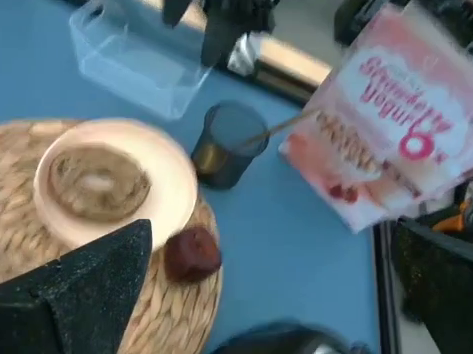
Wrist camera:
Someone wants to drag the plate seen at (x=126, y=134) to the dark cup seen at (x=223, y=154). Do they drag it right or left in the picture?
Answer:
Right
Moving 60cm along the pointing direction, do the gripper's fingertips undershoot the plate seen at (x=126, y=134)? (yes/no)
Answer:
No
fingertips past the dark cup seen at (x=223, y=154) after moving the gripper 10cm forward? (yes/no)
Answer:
No
